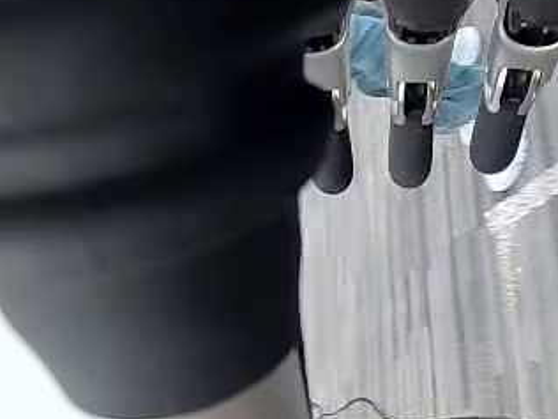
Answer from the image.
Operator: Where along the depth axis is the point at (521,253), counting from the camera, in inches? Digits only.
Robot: 38.3
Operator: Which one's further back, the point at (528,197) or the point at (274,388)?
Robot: point at (528,197)
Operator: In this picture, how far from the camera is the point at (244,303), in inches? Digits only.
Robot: 2.4
